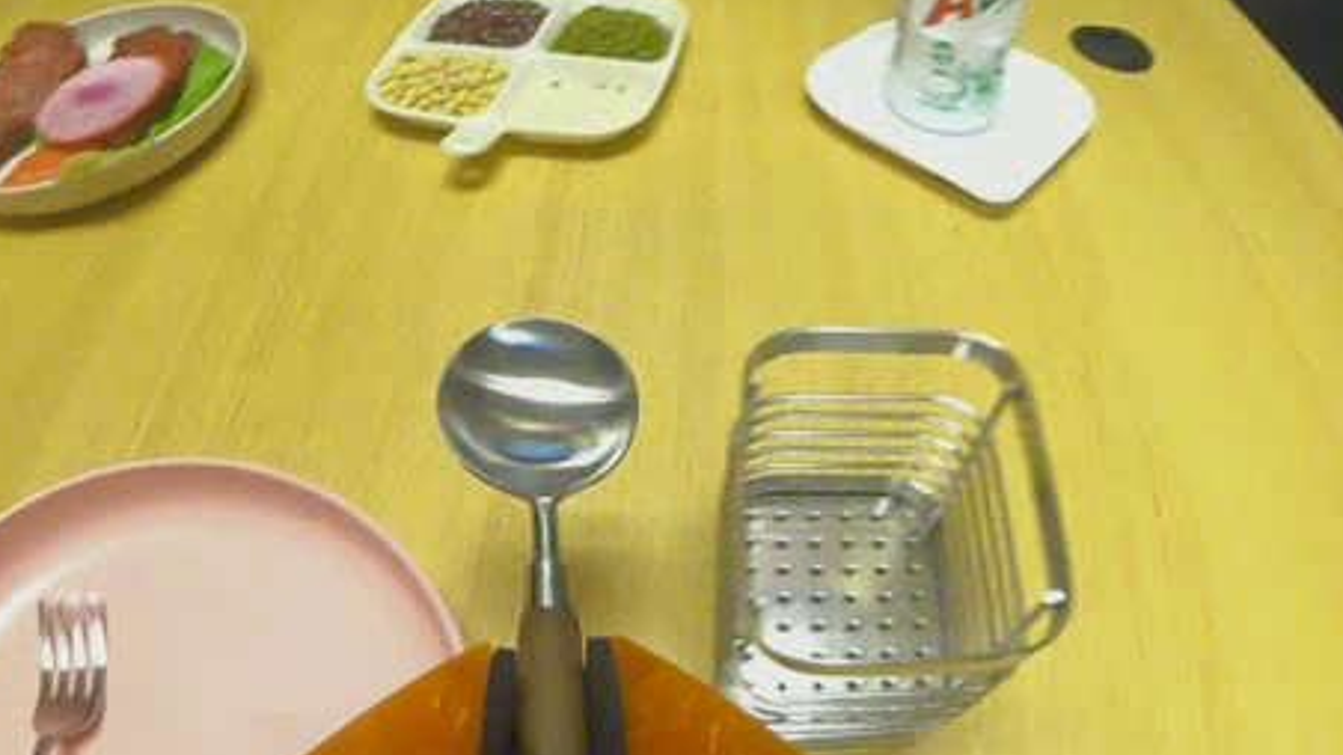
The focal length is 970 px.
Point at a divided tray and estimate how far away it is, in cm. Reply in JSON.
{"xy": [530, 60], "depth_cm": 53.2}
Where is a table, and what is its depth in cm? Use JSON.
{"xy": [1308, 497], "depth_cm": 27.8}
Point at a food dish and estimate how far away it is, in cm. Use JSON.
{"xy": [87, 108], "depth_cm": 49.9}
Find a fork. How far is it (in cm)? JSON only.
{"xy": [69, 682], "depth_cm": 26.8}
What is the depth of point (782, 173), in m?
0.459
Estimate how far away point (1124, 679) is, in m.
0.244
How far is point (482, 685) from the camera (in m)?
0.128
